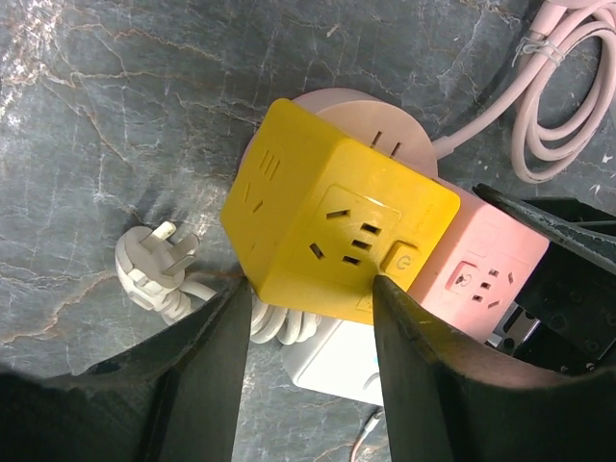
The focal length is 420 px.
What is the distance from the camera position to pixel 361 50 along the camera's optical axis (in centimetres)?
19.8

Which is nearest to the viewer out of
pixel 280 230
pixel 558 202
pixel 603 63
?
pixel 280 230

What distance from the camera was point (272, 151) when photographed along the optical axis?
0.143m

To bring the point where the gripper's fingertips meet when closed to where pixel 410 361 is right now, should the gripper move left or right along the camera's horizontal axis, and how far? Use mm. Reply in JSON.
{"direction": "right", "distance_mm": 21}

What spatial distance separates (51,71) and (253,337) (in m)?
0.150

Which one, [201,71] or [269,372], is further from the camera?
[269,372]

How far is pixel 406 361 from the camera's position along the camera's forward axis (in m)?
0.091

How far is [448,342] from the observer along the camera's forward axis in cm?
8.6

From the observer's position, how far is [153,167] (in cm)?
18.8

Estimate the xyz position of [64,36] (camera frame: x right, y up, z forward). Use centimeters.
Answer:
(-9.0, 7.2, 15.5)

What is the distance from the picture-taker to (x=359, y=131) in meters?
0.175

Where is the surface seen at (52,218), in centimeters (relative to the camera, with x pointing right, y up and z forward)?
(-11.1, 0.5, 18.2)

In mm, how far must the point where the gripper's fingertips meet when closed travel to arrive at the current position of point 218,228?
82

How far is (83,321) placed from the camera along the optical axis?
0.210 metres

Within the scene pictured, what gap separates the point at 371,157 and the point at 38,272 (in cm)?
16.2

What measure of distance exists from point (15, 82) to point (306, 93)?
0.115 metres

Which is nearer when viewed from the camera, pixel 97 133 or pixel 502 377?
pixel 502 377

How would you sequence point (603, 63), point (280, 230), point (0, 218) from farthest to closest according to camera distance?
point (603, 63) > point (0, 218) > point (280, 230)

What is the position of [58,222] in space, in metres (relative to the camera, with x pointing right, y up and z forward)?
(-0.110, 0.004, 0.184)

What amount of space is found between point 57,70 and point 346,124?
114mm

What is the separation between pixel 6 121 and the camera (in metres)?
0.160

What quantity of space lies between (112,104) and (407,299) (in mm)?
140

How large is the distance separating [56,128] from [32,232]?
4.8 centimetres

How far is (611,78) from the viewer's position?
252 mm

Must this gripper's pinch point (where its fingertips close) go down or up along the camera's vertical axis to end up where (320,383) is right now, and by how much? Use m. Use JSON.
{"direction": "down", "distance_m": 0.074}

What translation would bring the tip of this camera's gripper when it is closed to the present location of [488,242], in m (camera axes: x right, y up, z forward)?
(0.068, 0.015, 0.008)

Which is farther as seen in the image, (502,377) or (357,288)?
(357,288)
